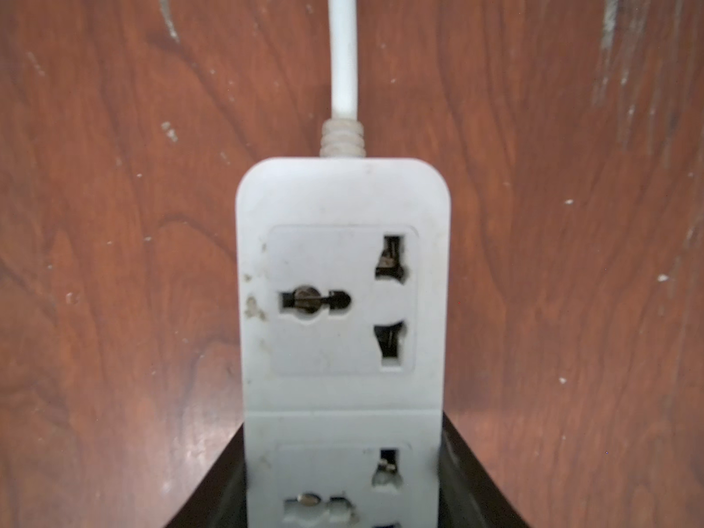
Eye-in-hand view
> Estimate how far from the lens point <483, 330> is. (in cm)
10.2 centimetres, roughly.
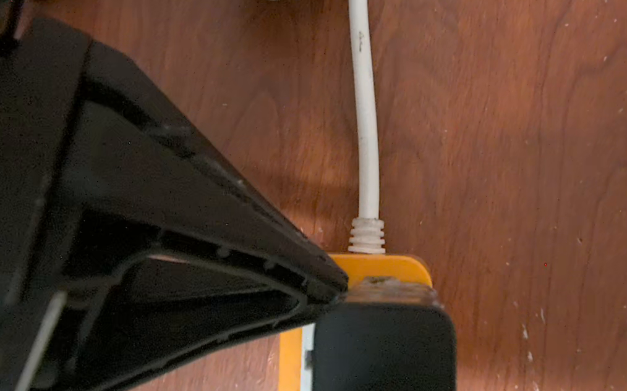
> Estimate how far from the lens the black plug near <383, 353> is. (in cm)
7.7 centimetres, roughly.
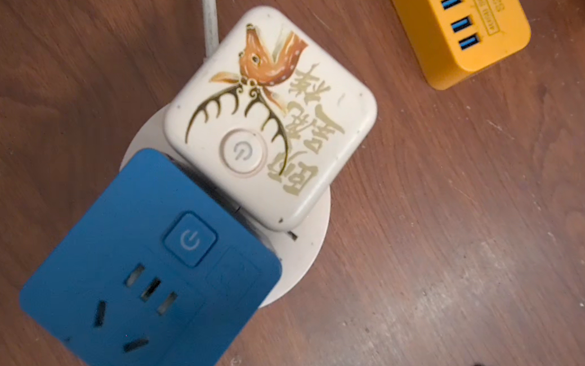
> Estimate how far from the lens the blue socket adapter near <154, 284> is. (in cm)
11.9 centimetres, roughly.
